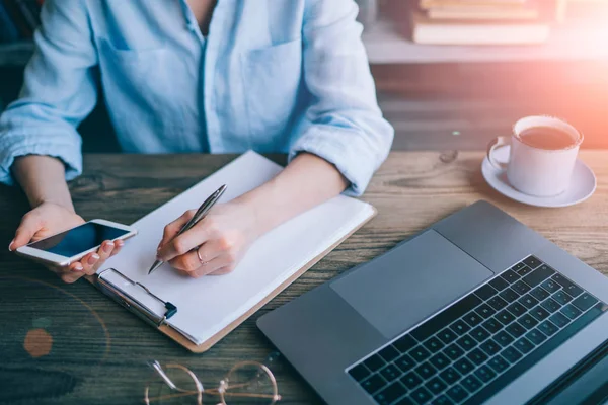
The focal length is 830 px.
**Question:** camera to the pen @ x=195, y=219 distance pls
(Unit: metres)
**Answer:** 0.912 metres

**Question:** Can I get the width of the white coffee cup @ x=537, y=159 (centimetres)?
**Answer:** 9.6 centimetres

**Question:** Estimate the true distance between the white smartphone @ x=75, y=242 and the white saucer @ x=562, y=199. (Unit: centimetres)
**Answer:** 57.7 centimetres

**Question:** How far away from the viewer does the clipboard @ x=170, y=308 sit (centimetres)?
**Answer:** 87.2 centimetres

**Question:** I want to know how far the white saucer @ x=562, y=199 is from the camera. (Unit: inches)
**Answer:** 40.0 inches

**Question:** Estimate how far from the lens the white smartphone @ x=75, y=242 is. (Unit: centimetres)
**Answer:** 91.0 centimetres

